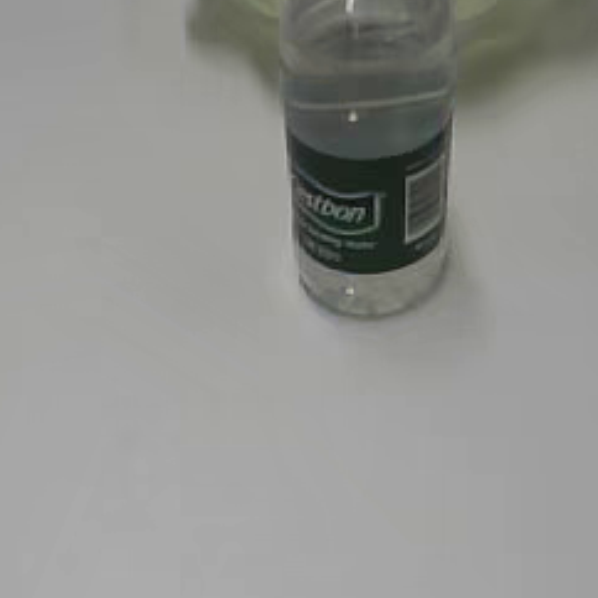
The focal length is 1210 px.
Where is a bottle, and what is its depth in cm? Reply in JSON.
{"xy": [366, 18], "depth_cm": 37.9}
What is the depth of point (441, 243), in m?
0.454
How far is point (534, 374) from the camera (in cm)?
44.0
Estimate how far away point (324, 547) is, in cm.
40.1
